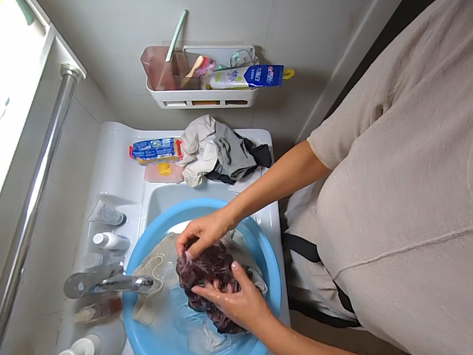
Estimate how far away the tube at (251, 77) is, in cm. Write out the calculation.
Edge pixels: (209, 79), (282, 74)
Physical size ≈ 16.1 cm
Apparent size = √((282 - 209)² + (79 - 74)²) = 73 px
Focal length ≈ 220 px
Depth = focal length × physical size / apparent size = 220 × 16.1 / 73 = 48.5 cm
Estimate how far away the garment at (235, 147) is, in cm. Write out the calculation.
Edge pixels: (216, 121), (246, 175)
Physical size ≈ 17.3 cm
Apparent size = √((246 - 216)² + (175 - 121)²) = 62 px
Depth = focal length × physical size / apparent size = 220 × 17.3 / 62 = 61.4 cm
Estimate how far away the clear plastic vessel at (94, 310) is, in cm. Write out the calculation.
Edge pixels: (73, 319), (121, 304)
Physical size ≈ 10.4 cm
Apparent size = √((121 - 73)² + (319 - 304)²) = 50 px
Depth = focal length × physical size / apparent size = 220 × 10.4 / 50 = 45.8 cm
